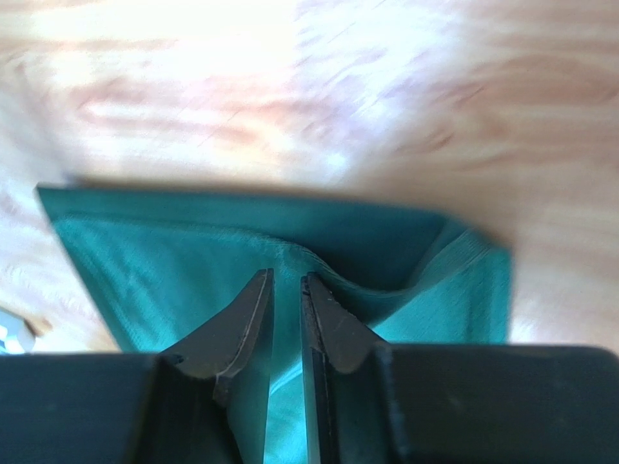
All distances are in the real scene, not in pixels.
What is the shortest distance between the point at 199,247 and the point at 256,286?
0.261 feet

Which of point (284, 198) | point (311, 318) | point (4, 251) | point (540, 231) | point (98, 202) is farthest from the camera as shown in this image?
point (4, 251)

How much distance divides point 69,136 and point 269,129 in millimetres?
132

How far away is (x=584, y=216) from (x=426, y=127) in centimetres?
4.8

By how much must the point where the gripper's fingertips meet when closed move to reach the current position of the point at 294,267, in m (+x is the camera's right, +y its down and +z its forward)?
(0.003, -0.002, 0.019)

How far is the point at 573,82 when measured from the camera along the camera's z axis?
0.327ft

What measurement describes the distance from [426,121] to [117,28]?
124 mm

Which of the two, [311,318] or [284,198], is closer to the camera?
[311,318]

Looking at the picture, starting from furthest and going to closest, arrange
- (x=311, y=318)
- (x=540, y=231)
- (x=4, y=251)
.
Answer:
(x=4, y=251) → (x=540, y=231) → (x=311, y=318)

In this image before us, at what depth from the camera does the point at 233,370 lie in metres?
0.06

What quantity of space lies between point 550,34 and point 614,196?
0.144 feet

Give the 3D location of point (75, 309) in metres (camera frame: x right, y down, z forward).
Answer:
(-0.204, 0.068, 0.350)

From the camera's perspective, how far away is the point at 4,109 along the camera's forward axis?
0.759ft

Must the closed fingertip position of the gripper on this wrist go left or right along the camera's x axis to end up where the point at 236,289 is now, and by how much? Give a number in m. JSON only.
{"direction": "left", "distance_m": 0.027}

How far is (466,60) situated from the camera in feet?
0.35

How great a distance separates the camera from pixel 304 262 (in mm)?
164

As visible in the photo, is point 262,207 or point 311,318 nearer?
point 311,318

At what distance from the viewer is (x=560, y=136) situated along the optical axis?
0.11 m

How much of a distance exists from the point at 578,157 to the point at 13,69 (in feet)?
0.82

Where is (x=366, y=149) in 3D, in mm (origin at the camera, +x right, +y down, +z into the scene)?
(18, -27, 134)

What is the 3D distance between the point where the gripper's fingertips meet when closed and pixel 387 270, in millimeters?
37

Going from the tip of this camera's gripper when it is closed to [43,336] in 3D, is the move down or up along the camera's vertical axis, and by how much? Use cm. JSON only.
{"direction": "down", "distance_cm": 10.3}

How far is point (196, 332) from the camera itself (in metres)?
0.09

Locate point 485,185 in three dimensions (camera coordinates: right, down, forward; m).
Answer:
(0.051, -0.014, 0.123)

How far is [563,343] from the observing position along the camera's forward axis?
0.455 ft

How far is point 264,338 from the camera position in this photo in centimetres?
11.2

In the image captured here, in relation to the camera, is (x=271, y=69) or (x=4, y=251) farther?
(x=4, y=251)
